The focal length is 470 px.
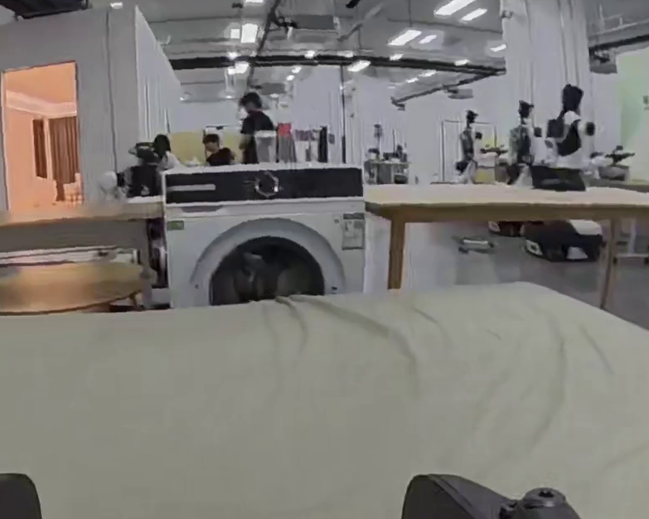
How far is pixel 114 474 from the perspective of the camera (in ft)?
1.281

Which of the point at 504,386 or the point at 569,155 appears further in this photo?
the point at 569,155

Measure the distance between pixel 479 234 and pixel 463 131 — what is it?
204.9cm

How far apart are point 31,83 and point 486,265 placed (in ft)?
20.868

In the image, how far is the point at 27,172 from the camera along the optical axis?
5.949 metres

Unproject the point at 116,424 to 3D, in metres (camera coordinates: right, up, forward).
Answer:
(-0.233, -0.192, 0.482)

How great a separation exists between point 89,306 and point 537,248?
3.820 meters

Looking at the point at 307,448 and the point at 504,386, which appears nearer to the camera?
the point at 307,448

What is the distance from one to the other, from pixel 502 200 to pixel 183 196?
100.6 cm

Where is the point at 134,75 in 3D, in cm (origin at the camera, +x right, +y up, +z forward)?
(-241.2, 247.5, 555.6)

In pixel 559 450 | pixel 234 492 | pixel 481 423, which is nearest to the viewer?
pixel 234 492

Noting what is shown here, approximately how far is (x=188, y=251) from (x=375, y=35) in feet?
27.999

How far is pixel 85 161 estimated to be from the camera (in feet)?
18.213

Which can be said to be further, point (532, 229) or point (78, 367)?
point (532, 229)

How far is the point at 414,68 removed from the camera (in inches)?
310.44

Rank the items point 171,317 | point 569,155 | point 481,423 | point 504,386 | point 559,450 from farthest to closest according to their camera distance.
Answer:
point 569,155 > point 171,317 > point 504,386 > point 481,423 > point 559,450

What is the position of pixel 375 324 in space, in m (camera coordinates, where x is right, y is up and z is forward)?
(0.091, -0.111, 0.812)

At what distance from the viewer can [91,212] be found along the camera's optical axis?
4.418 feet

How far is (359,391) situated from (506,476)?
0.225 meters

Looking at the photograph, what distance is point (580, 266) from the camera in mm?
3815

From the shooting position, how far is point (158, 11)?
7843mm

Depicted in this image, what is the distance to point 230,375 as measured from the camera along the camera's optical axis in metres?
0.625

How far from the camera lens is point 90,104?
17.796ft
